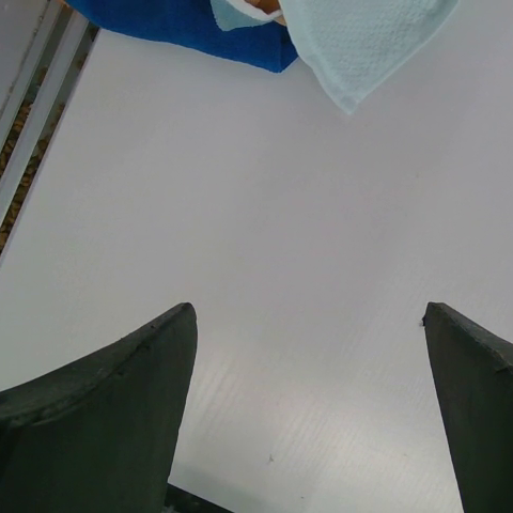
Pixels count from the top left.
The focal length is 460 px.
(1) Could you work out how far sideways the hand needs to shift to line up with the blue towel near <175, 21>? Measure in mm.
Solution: left: 84 mm
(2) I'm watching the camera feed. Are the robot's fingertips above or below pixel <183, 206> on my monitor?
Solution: below
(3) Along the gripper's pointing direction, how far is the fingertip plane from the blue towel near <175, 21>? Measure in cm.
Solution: 21.3 cm
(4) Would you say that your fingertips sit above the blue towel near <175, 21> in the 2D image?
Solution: no
